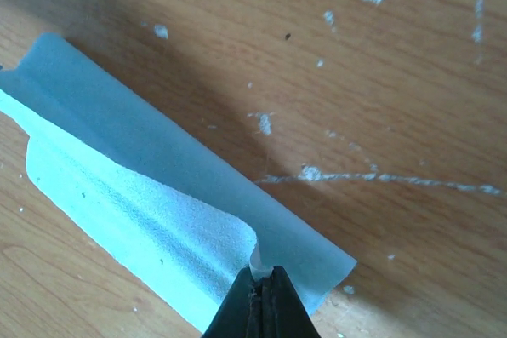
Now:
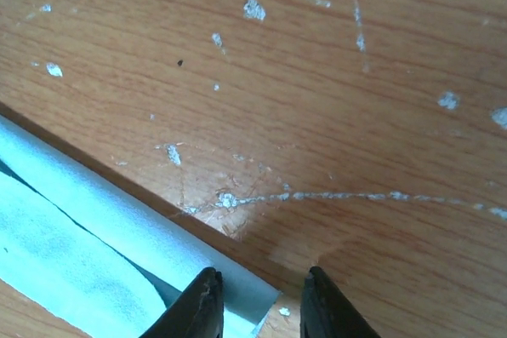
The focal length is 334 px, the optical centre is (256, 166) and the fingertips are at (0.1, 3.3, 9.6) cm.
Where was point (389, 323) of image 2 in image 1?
[457, 316]
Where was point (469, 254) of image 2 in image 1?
out of view
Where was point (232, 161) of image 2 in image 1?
[323, 136]
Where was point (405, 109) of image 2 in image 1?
out of view
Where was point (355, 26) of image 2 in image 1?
[474, 18]
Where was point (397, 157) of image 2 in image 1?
[496, 152]
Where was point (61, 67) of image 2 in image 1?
[168, 29]
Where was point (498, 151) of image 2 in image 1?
out of view
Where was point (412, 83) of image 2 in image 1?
out of view
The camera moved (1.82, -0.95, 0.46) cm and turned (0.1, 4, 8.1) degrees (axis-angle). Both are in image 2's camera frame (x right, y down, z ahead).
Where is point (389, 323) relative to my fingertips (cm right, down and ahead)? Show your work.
Same point in image 1: (457, 316)
Lens distortion: small
Corrected for the turn = (457, 316) rotated by (-0.1, -4, -8.1) degrees = (445, 284)
Parallax in x = 445 - 389 = 56 px
Pixels from centre = 445 - 256 = 189 px
Depth = (focal length × move right - pixels from centre × move ahead) / parallax = (334 × 1.82 - 189 × 0.46) / 56 = (607.88 - 86.94) / 56 = 520.94 / 56 = 9.3 cm
Right of the camera = (x - centre x) × depth / focal length = (389 - 256) × 9.3 / 334 = 3.7 cm
Down from the camera = (y - centre y) × depth / focal length = (323 - 166) × 9.3 / 334 = 4.4 cm
From the fingertips = (right, down, depth) - fingertips = (3.7, 4.4, 9.3) - (0.1, 3.3, 9.6) = (3.6, 1.1, -0.3) cm
Between the fingers? maybe
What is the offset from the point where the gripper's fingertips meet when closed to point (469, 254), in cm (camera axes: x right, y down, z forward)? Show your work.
Same point in image 1: out of view, so can't triangulate
Depth ≈ 8.3 cm
Right of the camera = (x - centre x) × depth / focal length = (469 - 256) × 8.3 / 334 = 5.3 cm
Down from the camera = (y - centre y) × depth / focal length = (254 - 166) × 8.3 / 334 = 2.2 cm
From the fingertips = (right, down, depth) - fingertips = (5.3, 2.2, 8.3) - (0.1, 3.3, 9.6) = (5.2, -1.1, -1.3) cm
Between the fingers? no
